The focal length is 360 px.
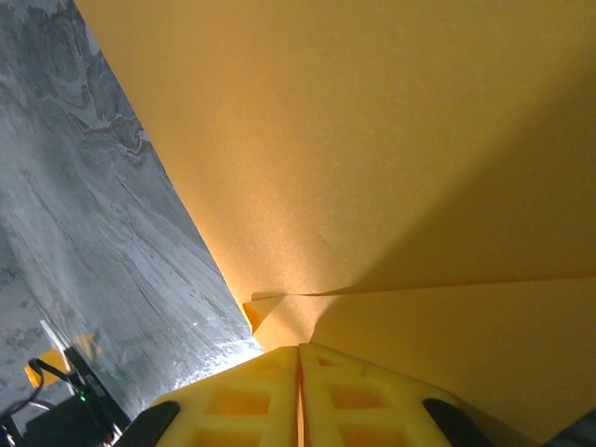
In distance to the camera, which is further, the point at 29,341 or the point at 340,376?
the point at 29,341

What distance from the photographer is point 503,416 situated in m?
0.059

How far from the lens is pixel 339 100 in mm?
59

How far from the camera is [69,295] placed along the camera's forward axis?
1.078 ft

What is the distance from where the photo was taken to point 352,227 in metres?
0.067

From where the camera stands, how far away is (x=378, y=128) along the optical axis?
0.057m

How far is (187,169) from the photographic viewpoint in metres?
0.099

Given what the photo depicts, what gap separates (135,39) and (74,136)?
0.302 feet

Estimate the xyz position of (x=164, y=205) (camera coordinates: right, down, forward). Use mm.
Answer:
(-46, -6, 123)

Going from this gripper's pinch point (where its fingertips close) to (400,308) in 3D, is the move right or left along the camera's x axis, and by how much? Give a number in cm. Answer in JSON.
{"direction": "right", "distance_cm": 1.7}

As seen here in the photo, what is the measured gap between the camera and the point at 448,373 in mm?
64

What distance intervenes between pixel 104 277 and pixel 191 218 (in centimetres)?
13.3

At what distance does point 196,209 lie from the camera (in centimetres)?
10.4

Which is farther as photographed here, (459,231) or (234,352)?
(234,352)

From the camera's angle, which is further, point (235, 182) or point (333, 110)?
point (235, 182)

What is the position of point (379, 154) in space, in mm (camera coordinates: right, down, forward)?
(13, -11, 58)

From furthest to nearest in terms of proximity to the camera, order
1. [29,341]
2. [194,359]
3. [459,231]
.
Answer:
[29,341] > [194,359] > [459,231]

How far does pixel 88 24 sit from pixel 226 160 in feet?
0.246

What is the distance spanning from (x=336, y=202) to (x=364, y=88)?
0.021 m

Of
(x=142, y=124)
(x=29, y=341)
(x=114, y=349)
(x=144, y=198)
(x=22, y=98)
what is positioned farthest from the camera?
(x=29, y=341)

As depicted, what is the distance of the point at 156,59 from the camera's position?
0.091m

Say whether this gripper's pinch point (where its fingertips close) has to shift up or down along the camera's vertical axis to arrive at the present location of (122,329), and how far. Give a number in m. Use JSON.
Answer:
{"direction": "down", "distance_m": 0.031}

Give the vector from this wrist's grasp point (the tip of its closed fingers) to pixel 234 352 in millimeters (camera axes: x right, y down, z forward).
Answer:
(-23, 9, 31)

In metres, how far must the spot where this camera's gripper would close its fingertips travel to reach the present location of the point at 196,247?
0.050

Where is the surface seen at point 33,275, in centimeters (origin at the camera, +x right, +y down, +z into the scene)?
(-35.3, 6.8, 47.7)

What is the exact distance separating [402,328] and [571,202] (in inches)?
1.39
